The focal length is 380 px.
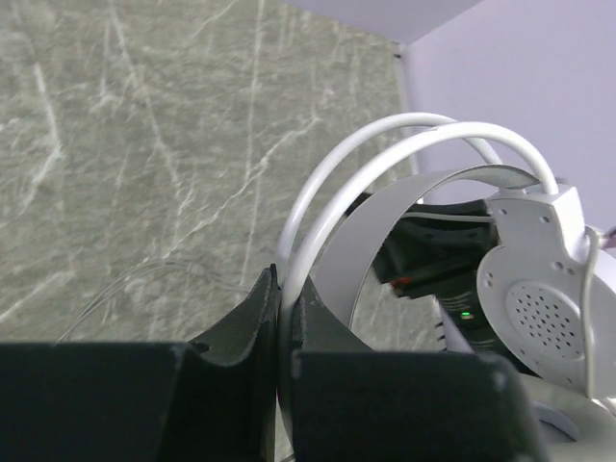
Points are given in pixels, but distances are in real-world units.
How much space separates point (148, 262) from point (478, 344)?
1.214 feet

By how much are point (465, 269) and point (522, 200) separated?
124mm

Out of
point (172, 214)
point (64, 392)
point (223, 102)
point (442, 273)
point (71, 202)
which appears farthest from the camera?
point (223, 102)

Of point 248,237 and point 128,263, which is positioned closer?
point 128,263

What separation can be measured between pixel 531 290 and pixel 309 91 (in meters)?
0.523

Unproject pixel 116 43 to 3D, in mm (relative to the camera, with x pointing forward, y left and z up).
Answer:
(452, 230, 230)

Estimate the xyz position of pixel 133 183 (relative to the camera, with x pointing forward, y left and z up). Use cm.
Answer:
(44.8, 20.7, 6.0)

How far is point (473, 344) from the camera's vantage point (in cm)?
34.9

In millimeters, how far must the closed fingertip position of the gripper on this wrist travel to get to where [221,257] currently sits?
378

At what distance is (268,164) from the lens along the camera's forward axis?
57.3cm

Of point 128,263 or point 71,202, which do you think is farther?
point 128,263

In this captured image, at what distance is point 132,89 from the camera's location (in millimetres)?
458

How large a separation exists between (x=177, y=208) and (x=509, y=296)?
38.9 cm

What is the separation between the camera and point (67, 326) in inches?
15.45

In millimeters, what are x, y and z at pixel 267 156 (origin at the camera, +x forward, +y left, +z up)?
(573, 60, 117)

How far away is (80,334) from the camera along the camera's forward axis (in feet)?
1.310

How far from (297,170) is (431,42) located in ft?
1.541

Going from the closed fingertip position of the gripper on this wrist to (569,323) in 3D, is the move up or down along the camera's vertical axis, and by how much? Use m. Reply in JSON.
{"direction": "down", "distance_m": 0.031}

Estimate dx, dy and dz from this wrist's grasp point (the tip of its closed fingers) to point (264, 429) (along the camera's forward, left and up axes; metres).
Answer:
(-0.080, 0.002, -0.019)

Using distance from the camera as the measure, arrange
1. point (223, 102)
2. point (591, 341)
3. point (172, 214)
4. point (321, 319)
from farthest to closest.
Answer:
point (223, 102) → point (172, 214) → point (591, 341) → point (321, 319)

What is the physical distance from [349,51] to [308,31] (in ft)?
0.331

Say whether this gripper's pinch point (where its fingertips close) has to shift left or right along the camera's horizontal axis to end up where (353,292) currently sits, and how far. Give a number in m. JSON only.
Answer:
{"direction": "right", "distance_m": 0.024}

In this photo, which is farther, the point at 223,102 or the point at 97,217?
the point at 223,102

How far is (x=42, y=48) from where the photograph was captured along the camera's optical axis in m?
0.404

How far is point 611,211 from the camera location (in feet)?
1.990

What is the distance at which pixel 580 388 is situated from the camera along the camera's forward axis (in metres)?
0.210

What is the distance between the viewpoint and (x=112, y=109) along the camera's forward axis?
0.441 metres
